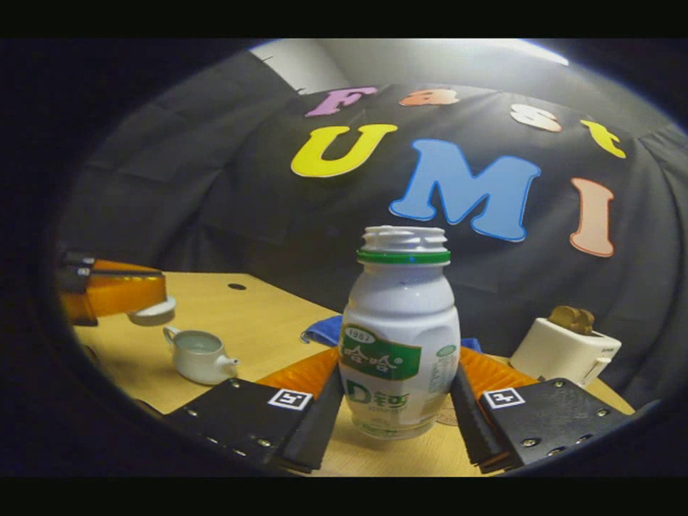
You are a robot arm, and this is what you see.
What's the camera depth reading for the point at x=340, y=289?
The point at x=340, y=289 sits about 59.8 cm away.
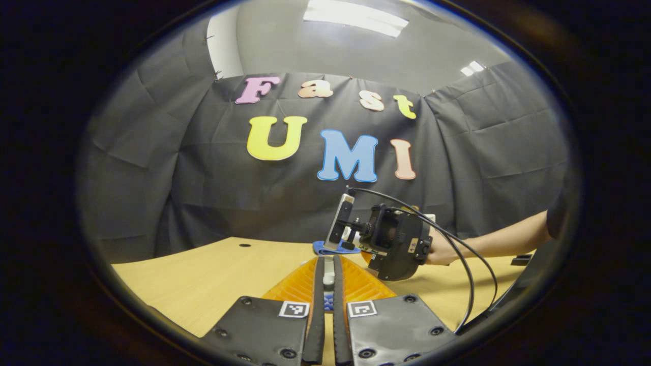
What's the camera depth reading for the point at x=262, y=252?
The point at x=262, y=252 sits about 58.5 cm away.
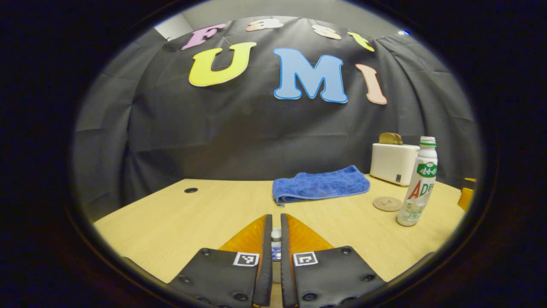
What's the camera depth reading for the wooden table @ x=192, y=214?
The wooden table @ x=192, y=214 sits about 28.4 cm away.
